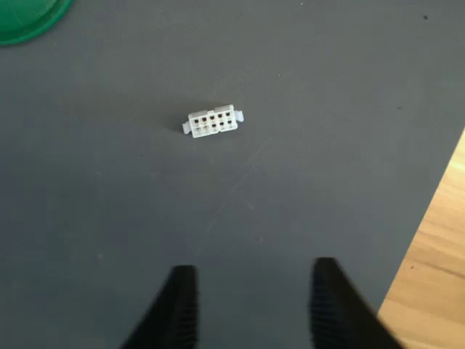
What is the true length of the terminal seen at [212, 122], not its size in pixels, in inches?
In real life, the terminal seen at [212, 122] is about 1.3 in long.
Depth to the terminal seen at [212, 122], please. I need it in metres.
The camera is separated from the terminal seen at [212, 122] by 0.225 m.
